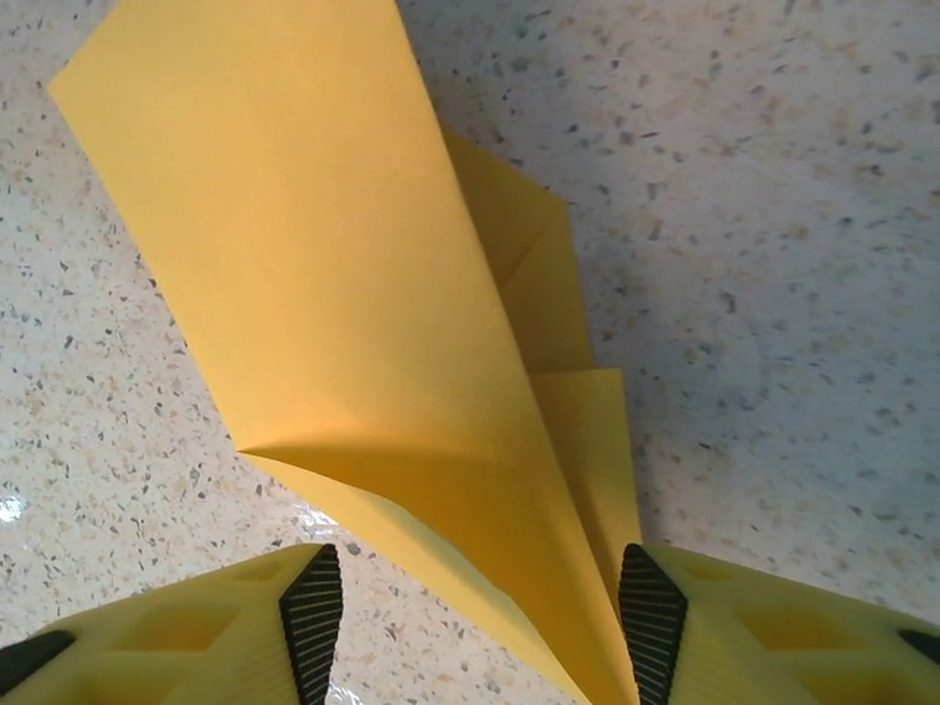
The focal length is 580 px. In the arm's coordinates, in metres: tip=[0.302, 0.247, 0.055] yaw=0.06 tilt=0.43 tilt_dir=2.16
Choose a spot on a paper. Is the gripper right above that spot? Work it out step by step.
Paper: pixel (363, 312)
Going straight down, the gripper lands at: (512, 507)
Offset right in the image: about -0.031 m
Offset up in the image: about 0.042 m
Image right, in the arm's axes = (cos(yaw), sin(yaw)) = (cos(0.06), sin(0.06)) = (0.998, 0.060)
Image up, in the arm's axes = (-sin(yaw), cos(yaw)) = (-0.060, 0.998)
Move = offset right * image right + offset up * image up = -0.031 * (0.998, 0.060) + 0.042 * (-0.060, 0.998) = (-0.033, 0.040) m
New position = tip + move = (0.302, 0.247) + (-0.033, 0.040) = (0.269, 0.287) m
Distance to move = sqrt((-0.033)^2 + 0.040^2) = 0.052 m
Lined up (within 0.02 m)? 0.052 >= 0.02, so no
